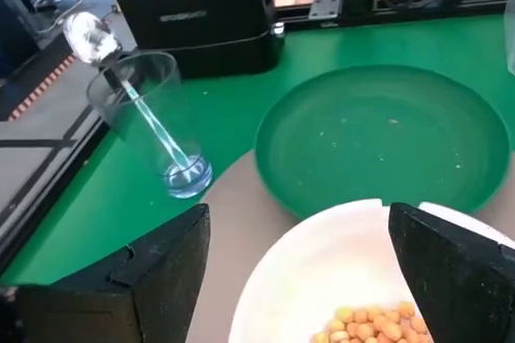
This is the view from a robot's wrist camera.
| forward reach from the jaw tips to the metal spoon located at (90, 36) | 0.250 m |
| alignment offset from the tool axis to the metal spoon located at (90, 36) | 0.188 m to the left and 0.059 m up |
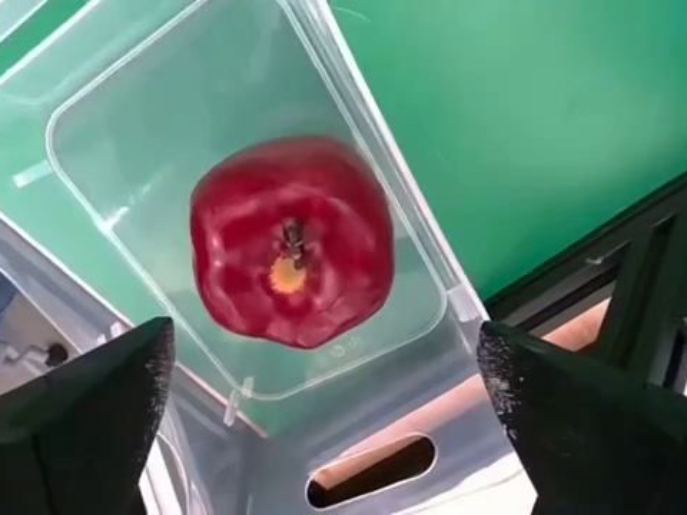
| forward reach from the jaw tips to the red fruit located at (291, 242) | 0.026 m |
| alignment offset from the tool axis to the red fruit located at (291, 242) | 0.009 m to the left and 0.016 m up |
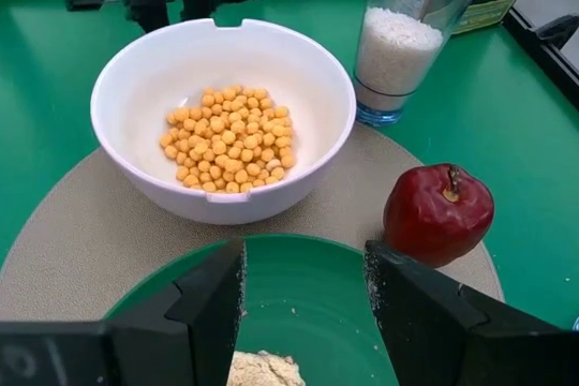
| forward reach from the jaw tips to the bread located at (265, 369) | 0.057 m |
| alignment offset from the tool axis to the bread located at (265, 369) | 0.016 m to the left and 0.110 m down |
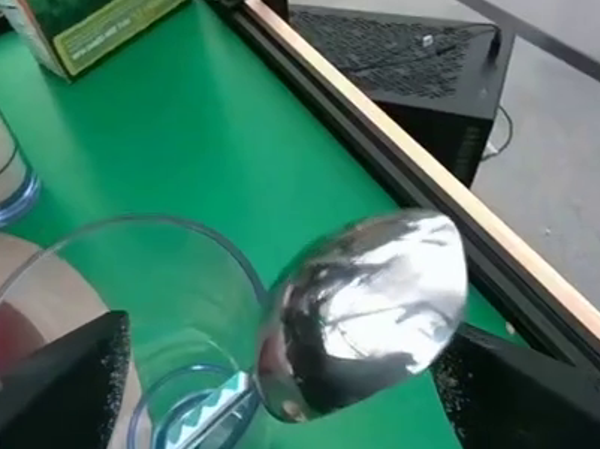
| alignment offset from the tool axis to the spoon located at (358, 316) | 0.013 m to the right and 0.011 m up |
